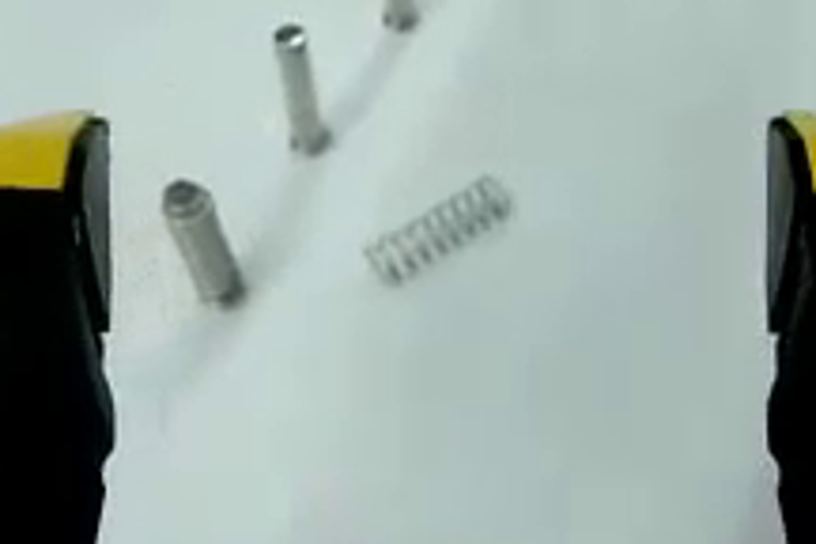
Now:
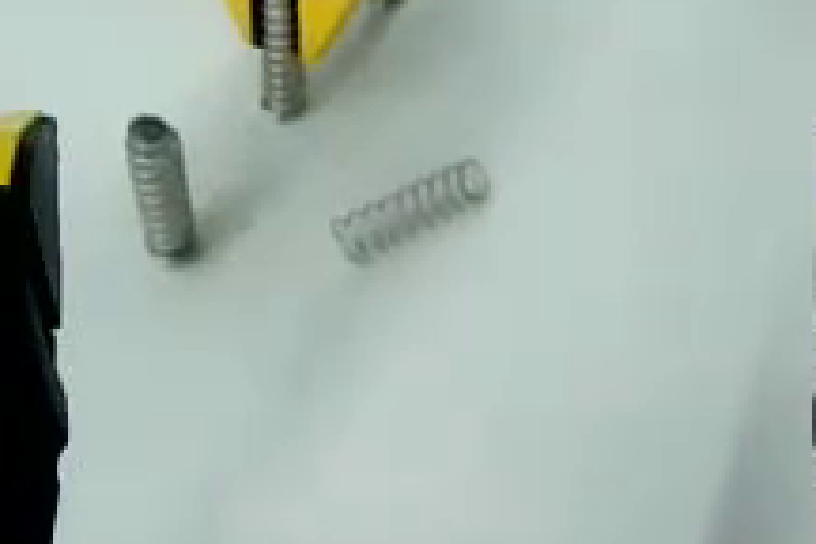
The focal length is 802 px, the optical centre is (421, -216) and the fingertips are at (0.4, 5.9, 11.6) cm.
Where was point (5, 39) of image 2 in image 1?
[47, 107]
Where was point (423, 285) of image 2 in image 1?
[451, 305]
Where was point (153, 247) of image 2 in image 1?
[200, 292]
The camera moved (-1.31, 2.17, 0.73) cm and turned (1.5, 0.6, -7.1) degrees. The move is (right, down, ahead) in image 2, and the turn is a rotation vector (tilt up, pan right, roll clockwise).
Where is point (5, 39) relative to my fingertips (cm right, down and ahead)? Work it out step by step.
Match in image 1: (47, 107)
Lens distortion: too large to triangulate
Depth ≈ 28.4 cm
Right of the camera ≈ -17.0 cm
Down from the camera ≈ 10.4 cm
Offset = (right, down, depth) - fingertips = (-17.0, 10.4, 28.4) - (0.4, 5.9, 11.6) = (-17.4, 4.5, 16.8) cm
Is that point where the fingertips would close? no
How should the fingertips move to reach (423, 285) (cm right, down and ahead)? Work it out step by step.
Match in image 1: (451, 305)
Lens distortion: too large to triangulate
Depth ≈ 21.0 cm
Right of the camera ≈ 0.1 cm
Down from the camera ≈ 15.3 cm
Offset = (right, down, depth) - fingertips = (0.1, 15.3, 21.0) - (0.4, 5.9, 11.6) = (-0.3, 9.4, 9.4) cm
Is that point where the fingertips would close? no
